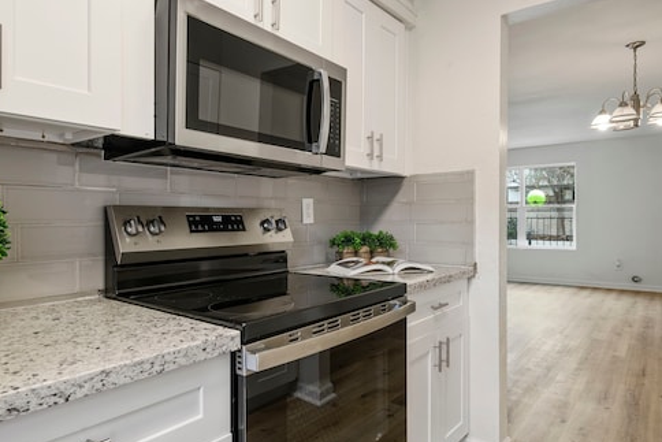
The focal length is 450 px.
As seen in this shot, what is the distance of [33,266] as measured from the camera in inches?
47.6

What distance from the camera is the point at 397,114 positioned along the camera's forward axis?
2.22 meters

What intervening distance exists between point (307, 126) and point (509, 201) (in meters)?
7.45

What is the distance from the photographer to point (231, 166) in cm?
157

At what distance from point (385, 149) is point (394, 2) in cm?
70

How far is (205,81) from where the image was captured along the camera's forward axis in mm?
1209

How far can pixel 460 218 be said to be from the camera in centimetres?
220

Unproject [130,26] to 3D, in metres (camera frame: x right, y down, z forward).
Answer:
(-0.51, -0.49, 1.12)

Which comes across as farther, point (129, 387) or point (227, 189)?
point (227, 189)

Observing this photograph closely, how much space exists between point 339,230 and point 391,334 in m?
0.96

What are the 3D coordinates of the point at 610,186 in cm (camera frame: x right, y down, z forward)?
(442, -54, 725)

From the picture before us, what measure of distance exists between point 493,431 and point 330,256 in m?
1.11

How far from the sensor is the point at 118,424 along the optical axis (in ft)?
2.53

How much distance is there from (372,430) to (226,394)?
25.1 inches

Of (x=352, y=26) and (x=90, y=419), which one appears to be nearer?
(x=90, y=419)

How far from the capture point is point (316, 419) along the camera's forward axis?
46.1 inches

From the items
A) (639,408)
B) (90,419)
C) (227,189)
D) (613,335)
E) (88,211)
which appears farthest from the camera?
(613,335)

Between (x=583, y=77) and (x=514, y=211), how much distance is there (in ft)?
13.9

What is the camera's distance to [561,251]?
7775 mm

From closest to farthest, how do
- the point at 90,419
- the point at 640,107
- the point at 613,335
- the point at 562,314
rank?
the point at 90,419
the point at 640,107
the point at 613,335
the point at 562,314

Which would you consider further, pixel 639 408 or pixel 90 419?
pixel 639 408

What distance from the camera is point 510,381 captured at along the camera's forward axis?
312 cm

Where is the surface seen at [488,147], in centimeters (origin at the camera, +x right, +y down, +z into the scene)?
(73, -34, 212)
